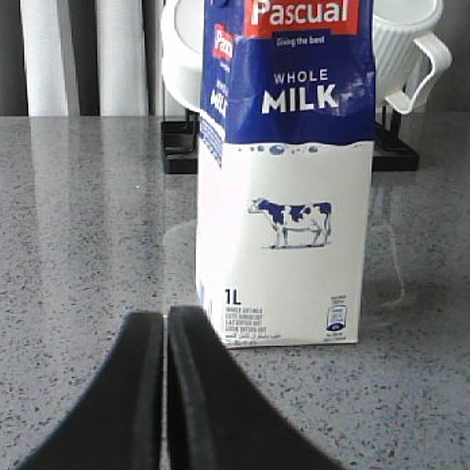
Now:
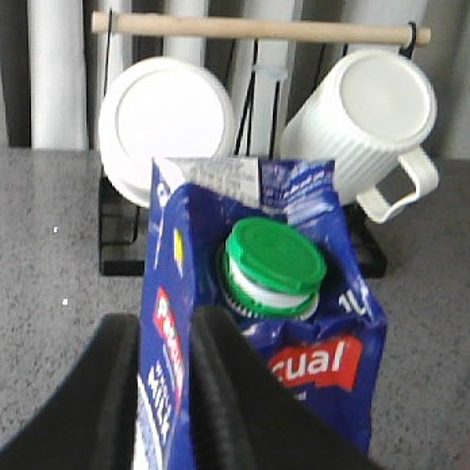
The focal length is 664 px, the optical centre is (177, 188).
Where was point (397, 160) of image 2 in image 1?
[413, 42]
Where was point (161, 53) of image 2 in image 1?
hidden
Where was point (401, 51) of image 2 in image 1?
out of view
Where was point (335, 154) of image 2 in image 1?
hidden
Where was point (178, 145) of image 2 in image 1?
hidden
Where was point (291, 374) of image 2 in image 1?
[311, 18]
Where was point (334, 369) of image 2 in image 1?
[343, 18]
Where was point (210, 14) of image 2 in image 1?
out of view
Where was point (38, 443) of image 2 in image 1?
on the gripper
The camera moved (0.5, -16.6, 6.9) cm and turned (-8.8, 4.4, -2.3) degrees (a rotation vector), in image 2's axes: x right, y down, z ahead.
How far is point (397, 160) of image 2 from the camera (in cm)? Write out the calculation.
Same point in image 1: (413, 42)
Lens distortion: small
Corrected for the turn = (413, 42) rotated by (8.8, -4.4, 2.3) degrees = (374, -55)
Disparity in y = -55 - 160 = -215 px
Pixels from centre = -55 - 188 = -243 px
Depth = (focal length · move down - pixels from centre · move ahead) / disparity = (664 · (-16.6) - (-243) · 6.9) / (-215) = (-11022.4 - (-1676.7)) / (-215) = -9345.7 / (-215) = 43.5 cm
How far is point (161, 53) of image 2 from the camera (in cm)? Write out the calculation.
Same point in image 1: hidden, so can't triangulate
Depth ≈ 66.0 cm
